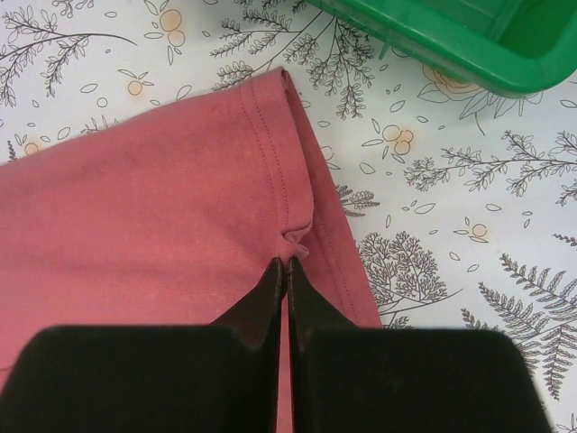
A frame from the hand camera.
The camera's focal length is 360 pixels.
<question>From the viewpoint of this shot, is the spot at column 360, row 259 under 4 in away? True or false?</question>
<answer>False</answer>
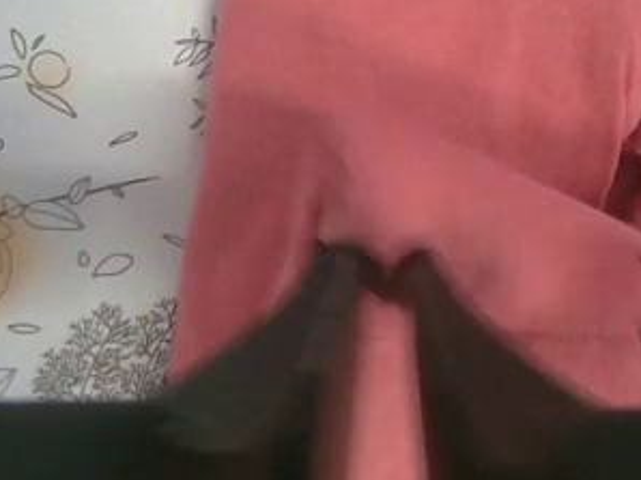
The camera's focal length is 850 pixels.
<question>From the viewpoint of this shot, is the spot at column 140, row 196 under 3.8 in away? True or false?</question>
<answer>False</answer>
